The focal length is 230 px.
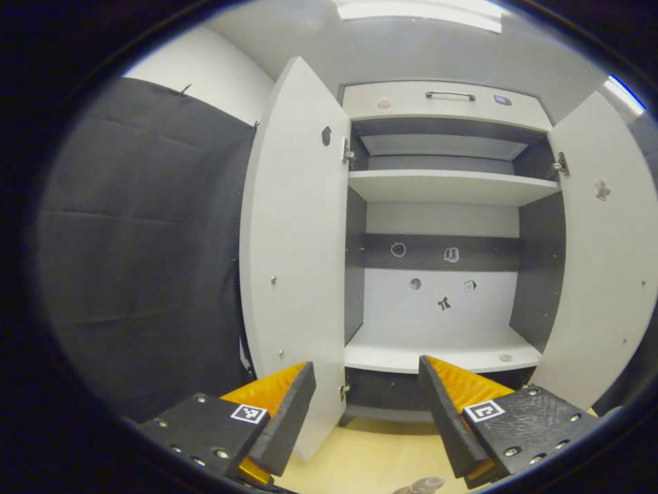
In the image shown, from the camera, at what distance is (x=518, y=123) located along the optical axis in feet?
0.939

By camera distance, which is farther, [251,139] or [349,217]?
[251,139]

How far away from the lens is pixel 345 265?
1.663ft

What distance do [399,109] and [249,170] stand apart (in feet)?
1.341

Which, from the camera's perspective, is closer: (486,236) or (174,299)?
(486,236)

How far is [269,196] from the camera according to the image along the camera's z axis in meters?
0.221

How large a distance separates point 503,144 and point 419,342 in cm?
69.3

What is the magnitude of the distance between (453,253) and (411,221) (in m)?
0.177

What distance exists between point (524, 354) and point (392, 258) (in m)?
0.519

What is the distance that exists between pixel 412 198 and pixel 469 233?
0.222 meters

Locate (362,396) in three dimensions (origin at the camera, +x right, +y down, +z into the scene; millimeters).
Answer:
(81, 504, 510)

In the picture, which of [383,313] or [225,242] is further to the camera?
[225,242]

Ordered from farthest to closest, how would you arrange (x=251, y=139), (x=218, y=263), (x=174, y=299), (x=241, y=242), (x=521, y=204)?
1. (x=251, y=139)
2. (x=218, y=263)
3. (x=174, y=299)
4. (x=521, y=204)
5. (x=241, y=242)

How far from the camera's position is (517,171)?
1.558ft

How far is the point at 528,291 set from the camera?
42.5 centimetres

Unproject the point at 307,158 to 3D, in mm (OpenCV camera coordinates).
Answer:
(-34, -139, 287)

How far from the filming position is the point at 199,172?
2.906 ft

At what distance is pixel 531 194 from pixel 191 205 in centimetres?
124.3

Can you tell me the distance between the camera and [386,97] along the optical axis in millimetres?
406

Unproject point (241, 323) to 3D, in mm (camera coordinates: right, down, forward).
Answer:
(-450, 426, 990)

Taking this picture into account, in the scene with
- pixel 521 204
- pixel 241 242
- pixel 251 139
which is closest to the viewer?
pixel 241 242

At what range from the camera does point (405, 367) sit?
39.7 centimetres

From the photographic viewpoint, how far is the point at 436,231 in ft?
2.054
